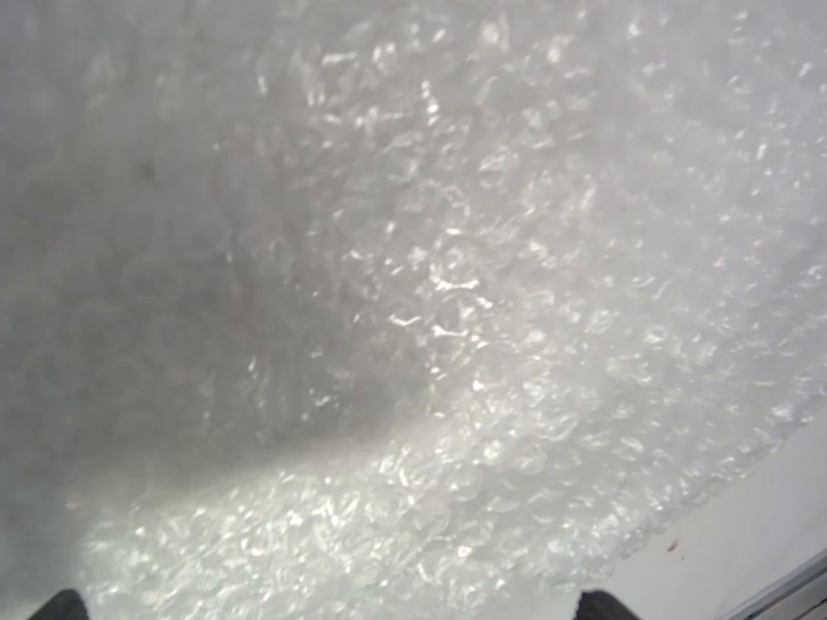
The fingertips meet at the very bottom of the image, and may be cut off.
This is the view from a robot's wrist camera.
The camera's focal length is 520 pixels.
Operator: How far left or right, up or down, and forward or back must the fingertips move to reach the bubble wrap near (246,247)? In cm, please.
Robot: To get to the bubble wrap near (246,247): 1.7 cm to the left, 5.8 cm up and 2.4 cm forward.
